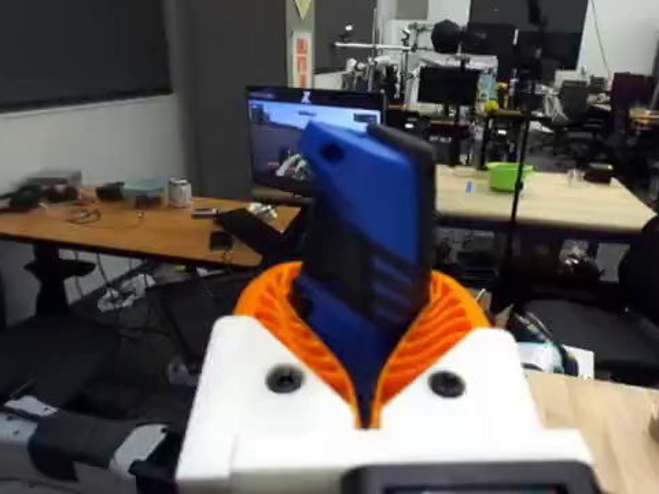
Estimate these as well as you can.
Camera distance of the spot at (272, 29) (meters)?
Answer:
2.95m
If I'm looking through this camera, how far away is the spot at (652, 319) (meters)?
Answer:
1.87m
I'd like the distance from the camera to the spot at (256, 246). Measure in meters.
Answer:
1.65m
